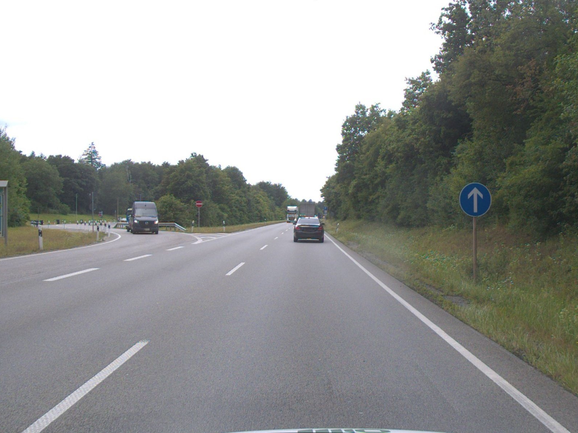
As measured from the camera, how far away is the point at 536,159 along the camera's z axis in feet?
55.7

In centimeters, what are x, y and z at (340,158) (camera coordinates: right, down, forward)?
(589, -624, 6608)

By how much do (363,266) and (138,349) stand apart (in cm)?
1163

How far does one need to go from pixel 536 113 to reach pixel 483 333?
1588cm

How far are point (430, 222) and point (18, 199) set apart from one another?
61.6 m

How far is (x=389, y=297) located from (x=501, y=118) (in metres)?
16.4

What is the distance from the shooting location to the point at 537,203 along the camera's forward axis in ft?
54.8

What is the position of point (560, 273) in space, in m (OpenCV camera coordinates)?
(6.09, 1.23, 12.86)

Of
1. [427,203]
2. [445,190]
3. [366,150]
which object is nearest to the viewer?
[445,190]

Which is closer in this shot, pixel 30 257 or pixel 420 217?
pixel 30 257

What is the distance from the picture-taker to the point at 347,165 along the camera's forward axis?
213ft

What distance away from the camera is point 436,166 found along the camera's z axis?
3202cm

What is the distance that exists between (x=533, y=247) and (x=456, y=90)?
7.41m

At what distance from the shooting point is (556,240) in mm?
15687

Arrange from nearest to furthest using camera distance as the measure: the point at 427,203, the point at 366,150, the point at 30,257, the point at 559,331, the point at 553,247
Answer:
the point at 559,331 → the point at 553,247 → the point at 30,257 → the point at 427,203 → the point at 366,150

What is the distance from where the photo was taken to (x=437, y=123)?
34.2 meters

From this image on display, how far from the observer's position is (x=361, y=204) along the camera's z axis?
66.7 m

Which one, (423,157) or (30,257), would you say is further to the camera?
(423,157)

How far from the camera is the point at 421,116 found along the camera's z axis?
35.9 metres

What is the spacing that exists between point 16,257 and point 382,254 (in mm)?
13129

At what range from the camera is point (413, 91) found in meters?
50.9

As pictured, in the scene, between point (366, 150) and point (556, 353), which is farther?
point (366, 150)

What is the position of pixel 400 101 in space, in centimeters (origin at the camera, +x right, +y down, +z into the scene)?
(1017, -994, 5258)
